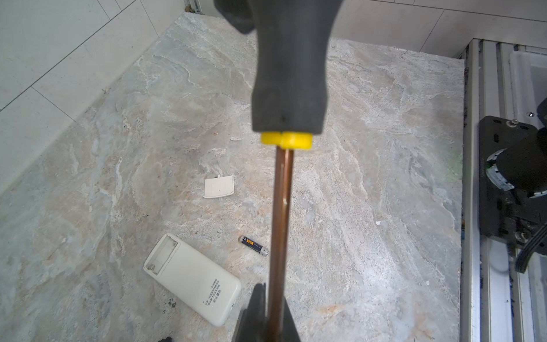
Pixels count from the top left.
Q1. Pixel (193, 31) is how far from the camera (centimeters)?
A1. 53cm

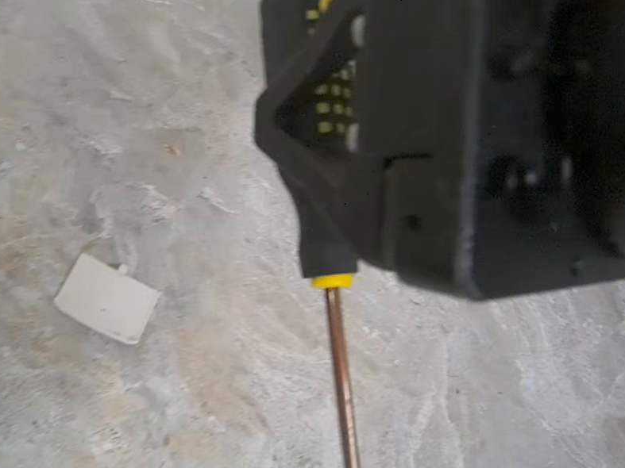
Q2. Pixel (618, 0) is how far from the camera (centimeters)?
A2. 9cm

